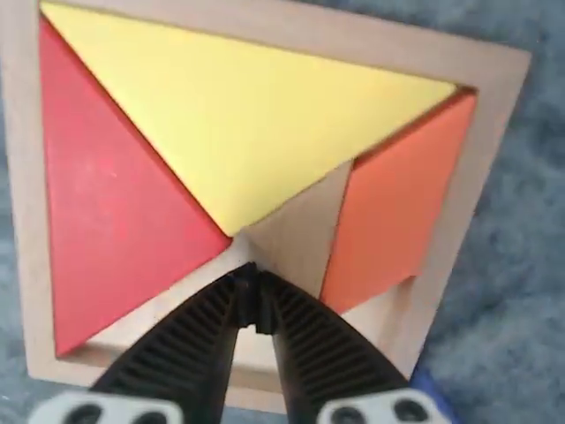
The red triangle at (107, 194) is less than 4.8 centimeters from camera, true?
[a] No
[b] Yes
-> [a]
Is the spot at (376, 257) more distant from the camera than 5.5 centimeters?
[a] No
[b] Yes
-> [b]
Let me know the depth of the yellow triangle at (248, 114).
[a] 19.9 centimeters
[b] 10.0 centimeters
-> [b]
Which sits in front relative to the camera, the spot at (382, 360) or the spot at (500, 260)?
[a] the spot at (382, 360)
[b] the spot at (500, 260)
-> [a]
What depth would a depth sensor at the camera report for the spot at (410, 307)?
[a] 12.1 centimeters
[b] 21.1 centimeters
-> [a]
Measure the spot at (376, 257) to the yellow triangle at (248, 114), straight line.
[a] 1.9 centimeters
[b] 5.4 centimeters
[c] 3.2 centimeters
[d] 9.0 centimeters
-> [b]
